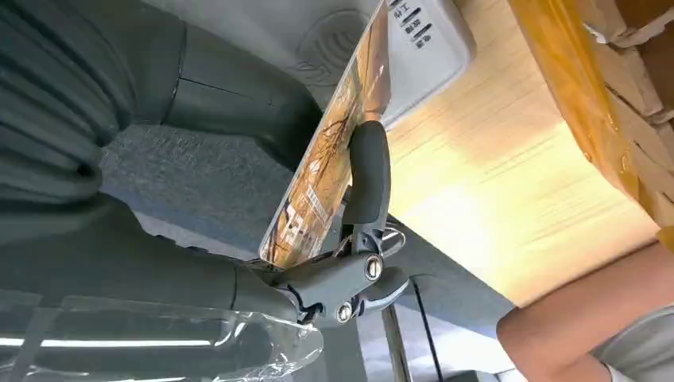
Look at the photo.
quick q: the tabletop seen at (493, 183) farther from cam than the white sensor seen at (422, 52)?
Yes.
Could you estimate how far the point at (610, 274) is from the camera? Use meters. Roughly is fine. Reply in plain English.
Relative to the camera, the point at (610, 274) sits at a depth of 0.41 meters.
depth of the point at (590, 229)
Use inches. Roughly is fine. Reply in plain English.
Looking through the camera, the point at (590, 229) is about 13 inches away.
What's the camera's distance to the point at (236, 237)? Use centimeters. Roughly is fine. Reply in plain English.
The depth of the point at (236, 237) is 160 centimeters.
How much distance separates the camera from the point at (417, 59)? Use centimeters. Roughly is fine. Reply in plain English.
The depth of the point at (417, 59) is 14 centimeters.
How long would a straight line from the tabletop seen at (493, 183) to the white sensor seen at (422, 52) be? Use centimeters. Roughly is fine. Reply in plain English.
As the crow flies, the tabletop seen at (493, 183) to the white sensor seen at (422, 52) is 16 centimeters.
